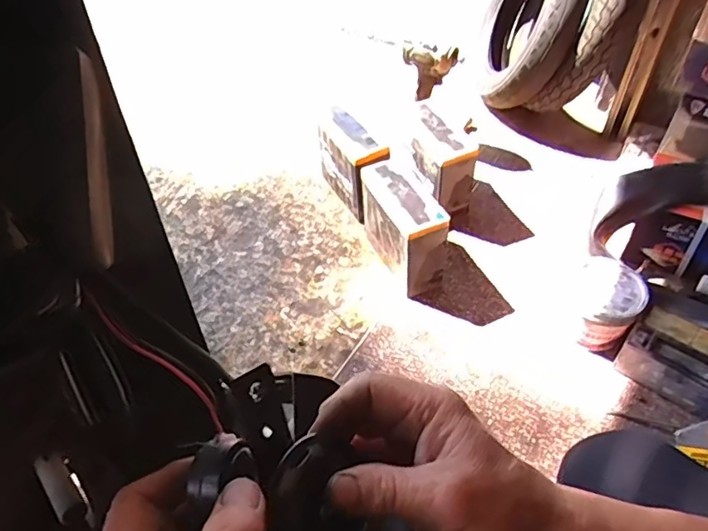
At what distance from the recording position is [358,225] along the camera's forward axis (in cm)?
112.3

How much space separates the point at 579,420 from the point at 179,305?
2.345 ft

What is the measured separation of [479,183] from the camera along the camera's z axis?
1.184 m

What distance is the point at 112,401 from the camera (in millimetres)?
266

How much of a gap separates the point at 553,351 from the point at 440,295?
0.679 ft

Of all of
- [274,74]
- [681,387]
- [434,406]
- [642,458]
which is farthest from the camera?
[274,74]

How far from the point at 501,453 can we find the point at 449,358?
2.188ft

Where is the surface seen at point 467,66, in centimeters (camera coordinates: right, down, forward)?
(25.5, -44.8, 127.4)

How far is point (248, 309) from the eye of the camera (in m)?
1.011

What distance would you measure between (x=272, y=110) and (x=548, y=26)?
88.0 cm

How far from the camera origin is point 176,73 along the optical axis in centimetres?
184.8

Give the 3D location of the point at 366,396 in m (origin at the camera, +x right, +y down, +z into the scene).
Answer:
(0.006, 0.067, 0.289)

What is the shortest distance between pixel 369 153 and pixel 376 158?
16 mm

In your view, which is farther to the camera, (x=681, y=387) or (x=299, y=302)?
(x=299, y=302)

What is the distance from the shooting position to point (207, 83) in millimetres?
1817

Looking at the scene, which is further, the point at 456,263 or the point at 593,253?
the point at 456,263

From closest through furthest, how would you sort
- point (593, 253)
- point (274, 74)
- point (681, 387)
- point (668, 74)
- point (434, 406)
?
point (434, 406), point (681, 387), point (593, 253), point (668, 74), point (274, 74)

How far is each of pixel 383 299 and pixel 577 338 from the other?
0.325 meters

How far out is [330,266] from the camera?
106.2cm

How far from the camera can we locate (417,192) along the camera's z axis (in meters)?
0.966

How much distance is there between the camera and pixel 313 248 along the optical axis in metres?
1.095

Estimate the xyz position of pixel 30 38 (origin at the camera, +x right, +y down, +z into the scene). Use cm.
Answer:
(-12.8, -9.0, 22.4)

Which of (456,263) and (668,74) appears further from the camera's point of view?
(668,74)
